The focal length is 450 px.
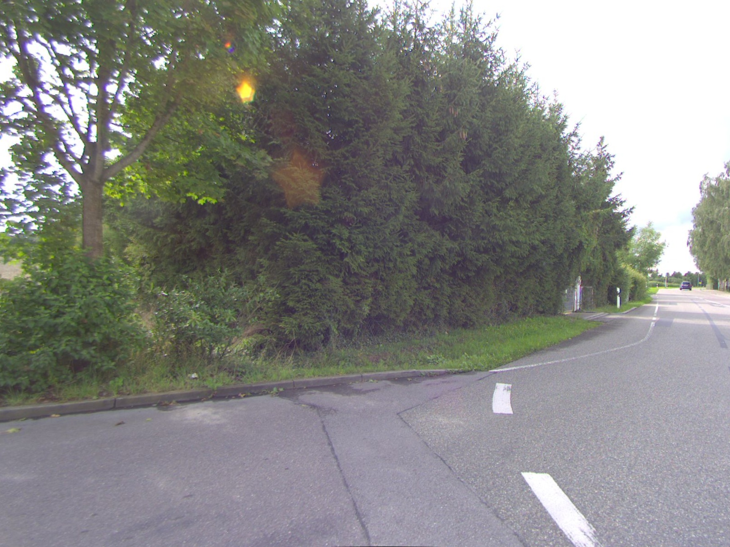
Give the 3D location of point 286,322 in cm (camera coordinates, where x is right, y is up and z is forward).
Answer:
(-126, -75, 730)

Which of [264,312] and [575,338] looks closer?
[264,312]

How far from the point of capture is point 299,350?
7621 mm

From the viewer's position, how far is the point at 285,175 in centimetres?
740

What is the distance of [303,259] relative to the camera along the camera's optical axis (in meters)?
7.55

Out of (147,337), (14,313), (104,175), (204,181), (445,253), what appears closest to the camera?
(14,313)

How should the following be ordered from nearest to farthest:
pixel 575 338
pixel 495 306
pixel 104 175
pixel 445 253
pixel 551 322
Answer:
pixel 104 175 → pixel 445 253 → pixel 575 338 → pixel 495 306 → pixel 551 322

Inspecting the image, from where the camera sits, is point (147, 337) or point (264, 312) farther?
point (264, 312)

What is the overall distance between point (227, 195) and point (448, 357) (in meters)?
5.45

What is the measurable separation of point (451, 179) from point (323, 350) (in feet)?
13.3

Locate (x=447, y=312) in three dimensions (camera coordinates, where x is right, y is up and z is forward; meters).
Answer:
(2.07, -0.93, 11.08)

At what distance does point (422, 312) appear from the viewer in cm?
1019

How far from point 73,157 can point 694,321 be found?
18.9 metres

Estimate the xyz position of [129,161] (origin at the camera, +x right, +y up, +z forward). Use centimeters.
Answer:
(-371, 170, 731)

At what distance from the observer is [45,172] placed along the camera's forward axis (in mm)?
6213

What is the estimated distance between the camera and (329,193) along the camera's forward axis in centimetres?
729

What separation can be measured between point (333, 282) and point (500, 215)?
461 centimetres

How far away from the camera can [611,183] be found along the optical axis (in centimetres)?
2274

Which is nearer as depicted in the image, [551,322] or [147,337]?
[147,337]

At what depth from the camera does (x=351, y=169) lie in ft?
25.6

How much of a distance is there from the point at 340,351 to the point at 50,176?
4.73 metres

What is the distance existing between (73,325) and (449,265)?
25.1 ft

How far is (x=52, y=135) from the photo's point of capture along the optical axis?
5812mm
